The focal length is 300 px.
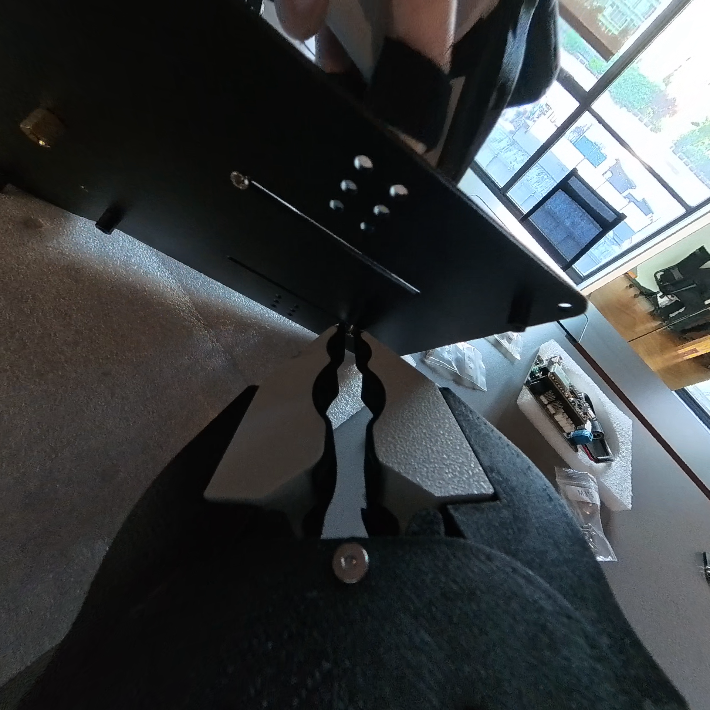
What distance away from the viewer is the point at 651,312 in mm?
2606

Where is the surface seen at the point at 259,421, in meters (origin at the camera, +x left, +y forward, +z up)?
(0.027, 0.083, -0.018)

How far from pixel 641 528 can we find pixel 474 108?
345 millimetres

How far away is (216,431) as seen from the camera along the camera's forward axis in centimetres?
8.0

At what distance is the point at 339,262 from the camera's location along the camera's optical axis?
0.105 meters

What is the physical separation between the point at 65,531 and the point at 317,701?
11.0 centimetres

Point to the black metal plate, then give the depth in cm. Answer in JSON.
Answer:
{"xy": [269, 161], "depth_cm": 7.5}

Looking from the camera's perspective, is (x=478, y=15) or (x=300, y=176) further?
(x=478, y=15)

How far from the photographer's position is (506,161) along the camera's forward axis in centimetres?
290.2

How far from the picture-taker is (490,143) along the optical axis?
115.30 inches

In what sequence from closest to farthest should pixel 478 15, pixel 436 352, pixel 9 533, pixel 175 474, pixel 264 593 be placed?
pixel 264 593 → pixel 175 474 → pixel 9 533 → pixel 478 15 → pixel 436 352

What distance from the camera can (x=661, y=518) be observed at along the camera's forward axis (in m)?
0.278

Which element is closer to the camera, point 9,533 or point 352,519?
point 9,533

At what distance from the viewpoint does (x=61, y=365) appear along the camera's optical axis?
118 millimetres

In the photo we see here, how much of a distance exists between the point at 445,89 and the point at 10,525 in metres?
0.204

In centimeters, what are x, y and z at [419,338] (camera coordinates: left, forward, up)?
(-3.0, 13.7, 0.7)

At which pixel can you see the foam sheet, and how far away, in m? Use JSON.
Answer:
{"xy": [95, 345], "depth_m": 0.127}

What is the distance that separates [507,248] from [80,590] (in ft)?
0.529

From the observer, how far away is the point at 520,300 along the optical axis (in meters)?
0.087

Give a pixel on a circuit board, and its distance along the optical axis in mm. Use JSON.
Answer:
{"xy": [565, 411], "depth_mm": 247}
